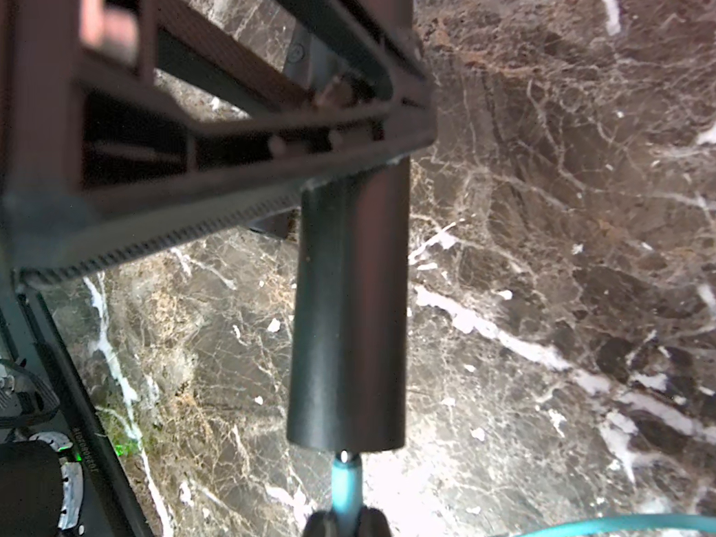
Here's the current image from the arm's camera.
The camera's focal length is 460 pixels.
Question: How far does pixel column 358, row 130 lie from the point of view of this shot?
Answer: About 85 millimeters.

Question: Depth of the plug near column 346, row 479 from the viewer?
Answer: About 90 millimeters.

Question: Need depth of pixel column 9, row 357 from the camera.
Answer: About 346 millimeters from the camera.

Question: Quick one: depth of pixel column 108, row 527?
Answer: I'd estimate 256 millimeters.

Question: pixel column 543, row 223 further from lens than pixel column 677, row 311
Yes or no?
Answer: yes

